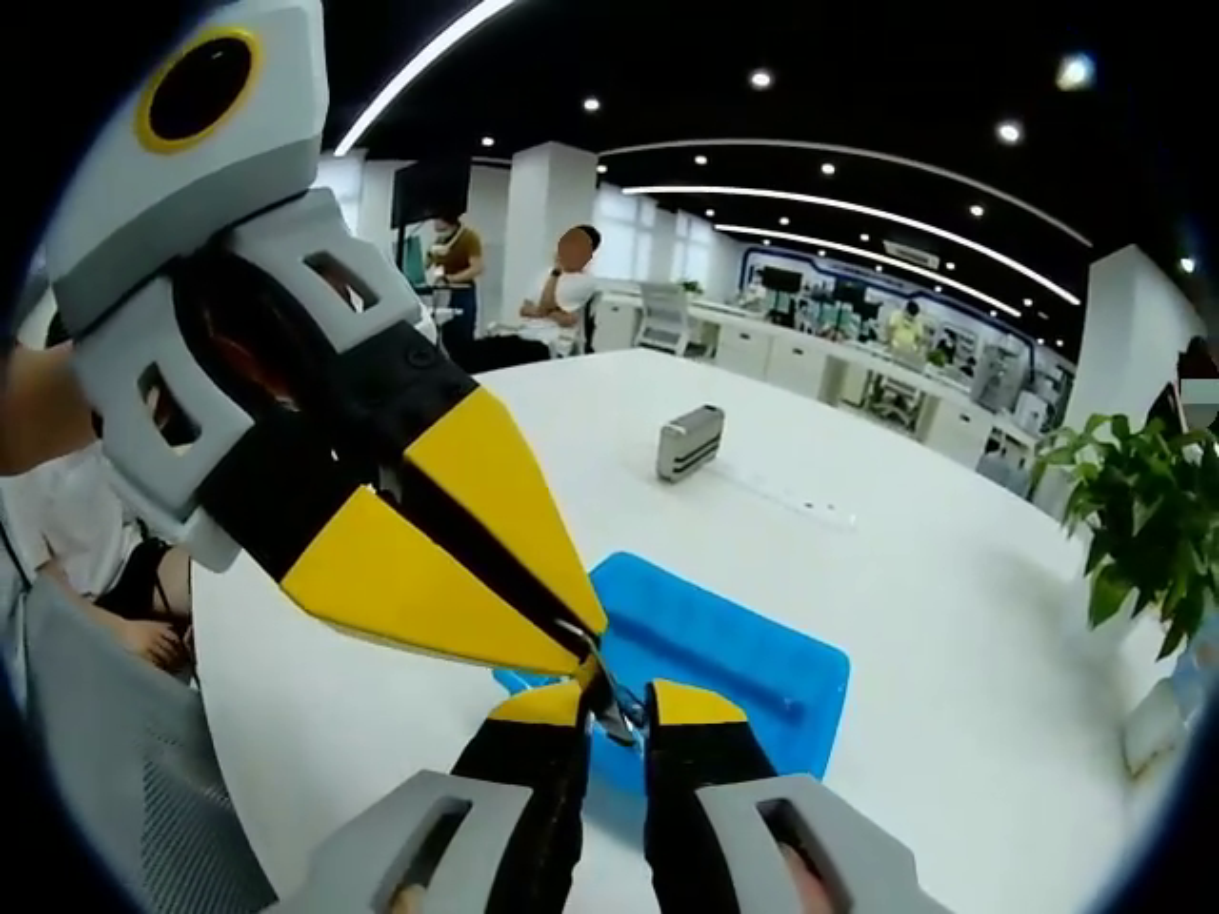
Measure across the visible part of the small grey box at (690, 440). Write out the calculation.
True size ≈ 7.3 cm
Edge pixels: (690, 412), (690, 473)
Size in the image = 473 - 412 = 61 px
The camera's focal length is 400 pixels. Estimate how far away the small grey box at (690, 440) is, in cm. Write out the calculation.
Distance from the camera = focal length * true size / size in the image = 400 * 7.3 / 61 = 47.9 cm
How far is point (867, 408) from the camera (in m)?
3.81
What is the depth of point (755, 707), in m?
0.22
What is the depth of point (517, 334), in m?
2.12
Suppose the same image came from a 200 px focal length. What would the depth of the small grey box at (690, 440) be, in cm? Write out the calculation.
Distance from the camera = focal length * true size / size in the image = 200 * 7.3 / 61 = 23.9 cm
